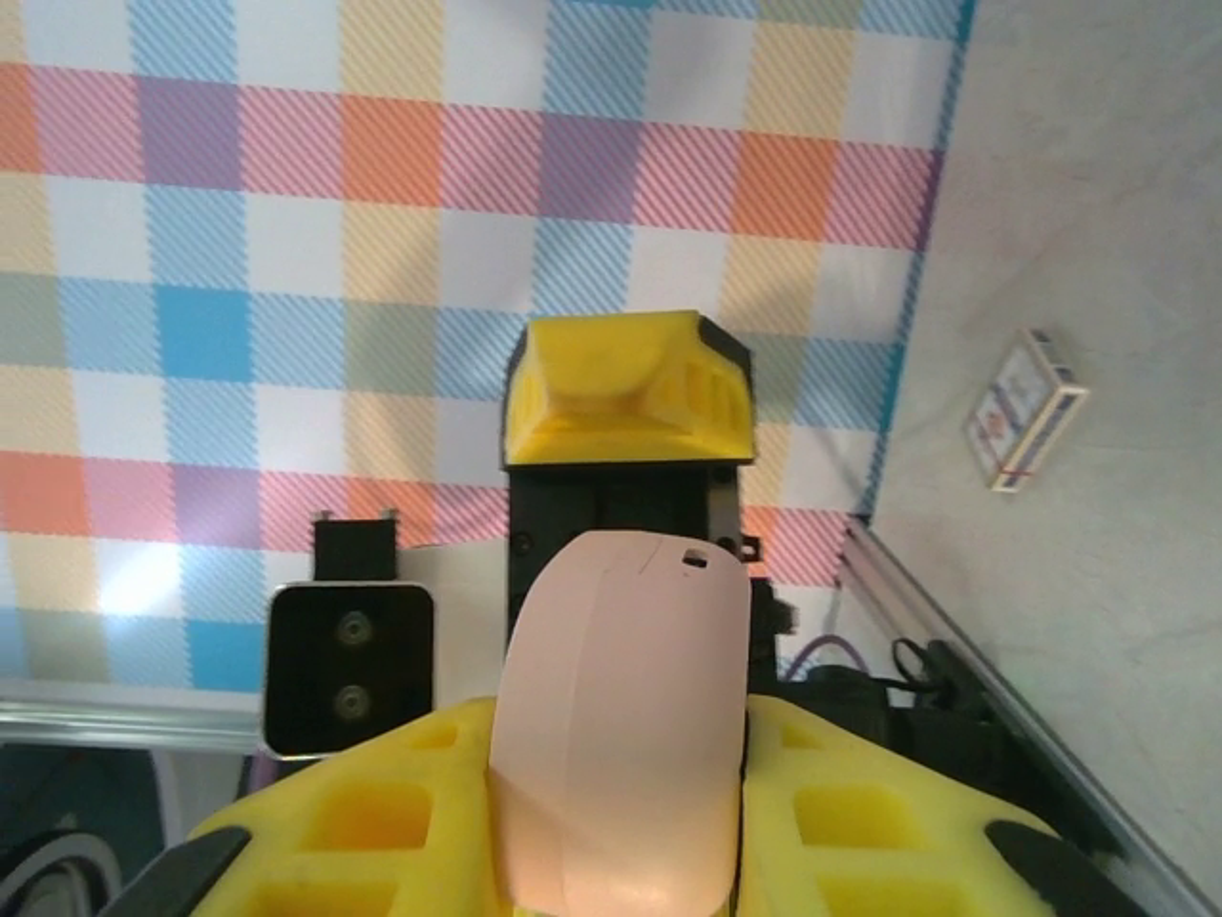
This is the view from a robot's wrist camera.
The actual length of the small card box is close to 87 mm.
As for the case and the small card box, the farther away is the small card box.
